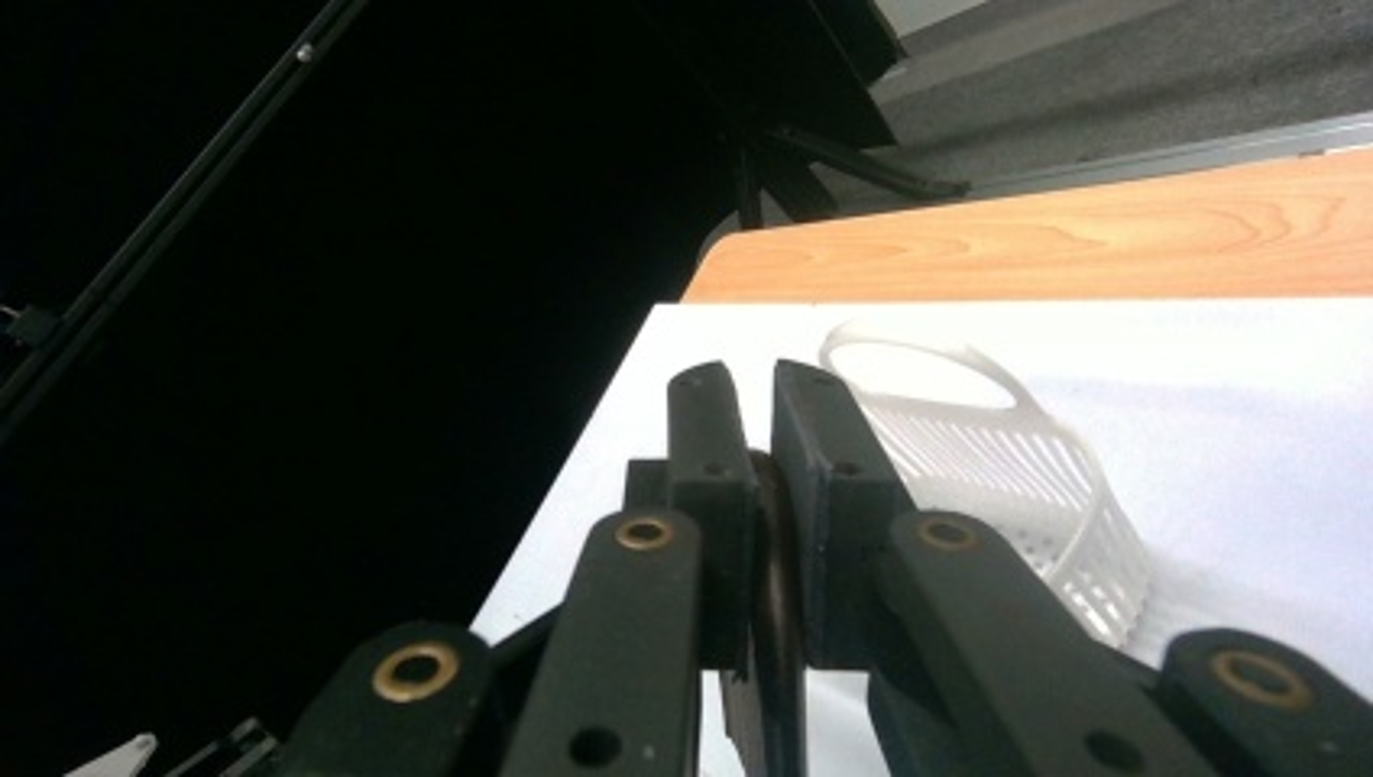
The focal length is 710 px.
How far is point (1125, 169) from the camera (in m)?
1.195
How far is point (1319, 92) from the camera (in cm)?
104.4
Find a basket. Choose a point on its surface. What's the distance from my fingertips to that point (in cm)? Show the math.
Where the fingertips would meet: pixel (740, 428), depth ≈ 11.2 cm
Basket: pixel (998, 464), depth ≈ 29.2 cm
Ahead = object depth - fingertip depth = 29.2 - 11.2 = 18.0 cm
Right of the fingertips ≈ 12.2 cm
Down from the fingertips ≈ 2.6 cm
Distance = sqrt(ahead^2 + right^2 + down^2) = sqrt(18.0^2 + 12.2^2 + 2.6^2) = 21.9 cm
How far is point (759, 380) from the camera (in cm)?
50.3
